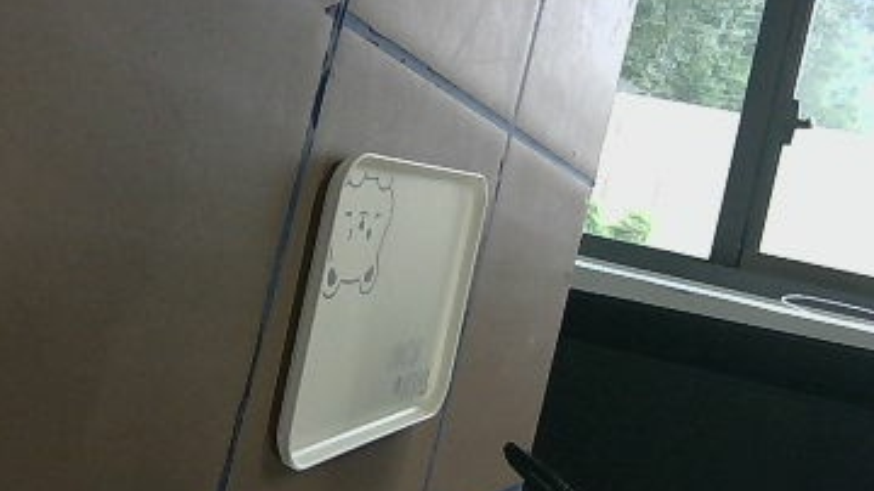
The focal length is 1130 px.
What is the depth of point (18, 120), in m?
0.464
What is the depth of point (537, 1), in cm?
108.8
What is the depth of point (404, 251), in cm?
89.2
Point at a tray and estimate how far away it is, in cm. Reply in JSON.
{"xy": [389, 278], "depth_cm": 87.6}
